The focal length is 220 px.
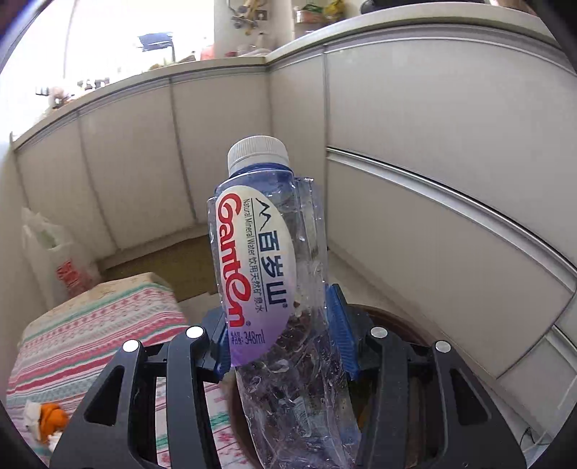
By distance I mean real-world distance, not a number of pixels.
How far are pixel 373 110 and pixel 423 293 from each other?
0.452m

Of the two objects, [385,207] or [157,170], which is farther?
[157,170]

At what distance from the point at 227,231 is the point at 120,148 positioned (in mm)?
885

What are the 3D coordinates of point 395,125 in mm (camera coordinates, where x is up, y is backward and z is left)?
(235, -394, -228)

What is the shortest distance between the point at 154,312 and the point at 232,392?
0.224 metres

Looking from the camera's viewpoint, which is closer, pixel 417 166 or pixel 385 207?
pixel 417 166

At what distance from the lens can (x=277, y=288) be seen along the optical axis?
3.26 inches

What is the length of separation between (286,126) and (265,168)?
2.610 ft

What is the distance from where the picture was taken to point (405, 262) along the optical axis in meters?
0.493

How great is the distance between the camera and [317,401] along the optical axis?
8.4 cm

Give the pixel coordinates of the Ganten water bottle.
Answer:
(274,274)

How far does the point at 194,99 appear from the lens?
27.16 inches

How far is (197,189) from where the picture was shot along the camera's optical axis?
2.877ft

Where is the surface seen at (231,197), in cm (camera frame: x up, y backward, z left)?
(1.6, -8.9, 2.4)

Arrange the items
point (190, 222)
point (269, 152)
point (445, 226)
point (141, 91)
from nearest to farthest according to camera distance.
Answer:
point (269, 152) < point (445, 226) < point (141, 91) < point (190, 222)

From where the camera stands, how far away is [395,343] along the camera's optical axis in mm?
67

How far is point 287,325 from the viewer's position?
0.085m

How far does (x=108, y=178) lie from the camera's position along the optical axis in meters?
0.646
